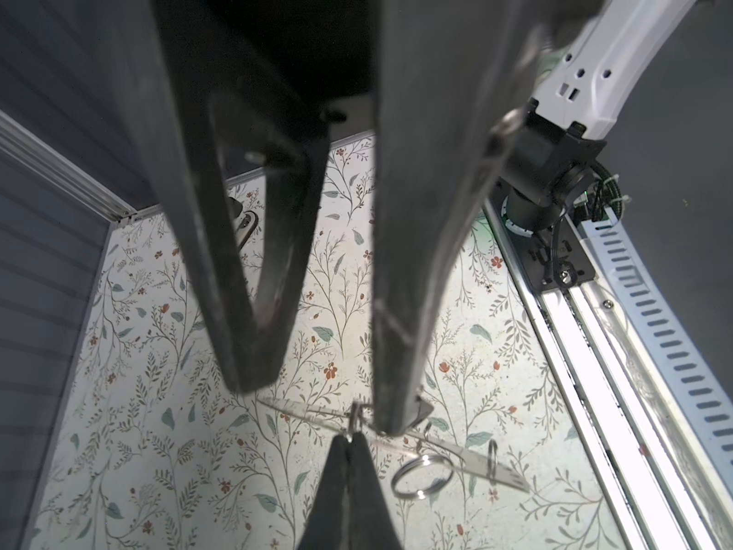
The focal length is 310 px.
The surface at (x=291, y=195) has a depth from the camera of 4 inches.
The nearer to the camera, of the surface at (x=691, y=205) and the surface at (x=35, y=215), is the surface at (x=691, y=205).
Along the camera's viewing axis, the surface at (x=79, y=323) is 22 inches out.
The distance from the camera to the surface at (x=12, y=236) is 19 inches.
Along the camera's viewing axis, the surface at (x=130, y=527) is 15 inches out.
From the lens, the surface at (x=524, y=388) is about 14 inches away.
